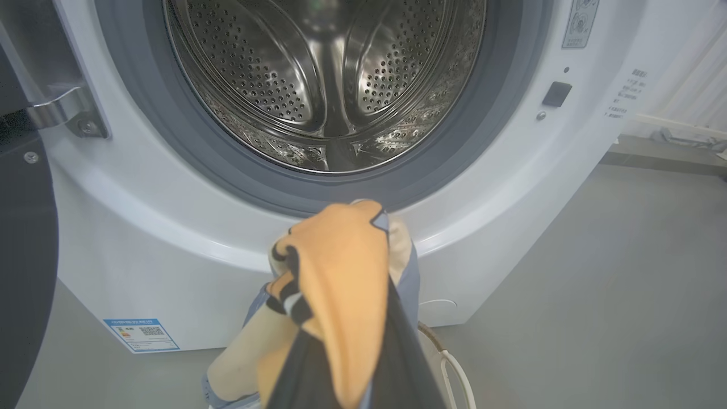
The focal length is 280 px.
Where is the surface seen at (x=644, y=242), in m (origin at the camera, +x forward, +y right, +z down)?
(0.872, 0.916, 0.148)

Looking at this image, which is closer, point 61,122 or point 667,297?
point 61,122

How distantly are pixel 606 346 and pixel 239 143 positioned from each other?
78.7 cm

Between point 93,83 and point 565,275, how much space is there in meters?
0.93

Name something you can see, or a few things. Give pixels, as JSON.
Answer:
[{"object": "garment", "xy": [334, 272]}]

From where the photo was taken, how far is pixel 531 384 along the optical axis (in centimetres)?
48.3

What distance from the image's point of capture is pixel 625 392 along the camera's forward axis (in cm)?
48.6

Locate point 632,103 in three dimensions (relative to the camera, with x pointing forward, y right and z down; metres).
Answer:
(0.264, 0.266, -0.092)

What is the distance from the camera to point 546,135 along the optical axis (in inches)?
11.54

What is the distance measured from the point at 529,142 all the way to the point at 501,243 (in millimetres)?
151

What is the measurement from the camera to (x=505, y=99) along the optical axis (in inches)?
10.19

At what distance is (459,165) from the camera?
0.30m

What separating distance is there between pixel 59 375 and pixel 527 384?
739 millimetres

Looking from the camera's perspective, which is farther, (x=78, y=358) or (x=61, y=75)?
(x=78, y=358)

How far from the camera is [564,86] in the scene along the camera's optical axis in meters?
0.26

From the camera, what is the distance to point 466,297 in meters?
0.48

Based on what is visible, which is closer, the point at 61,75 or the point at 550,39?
the point at 61,75

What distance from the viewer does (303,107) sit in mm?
609
